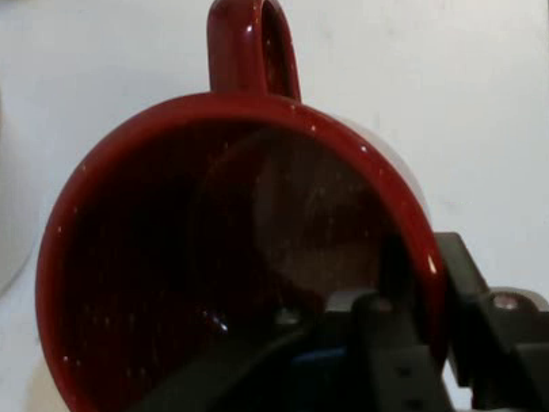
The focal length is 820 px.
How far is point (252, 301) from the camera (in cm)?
23.5
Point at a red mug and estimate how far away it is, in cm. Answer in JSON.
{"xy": [231, 206], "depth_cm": 23.1}
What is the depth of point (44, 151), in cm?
35.7
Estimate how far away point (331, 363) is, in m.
0.137
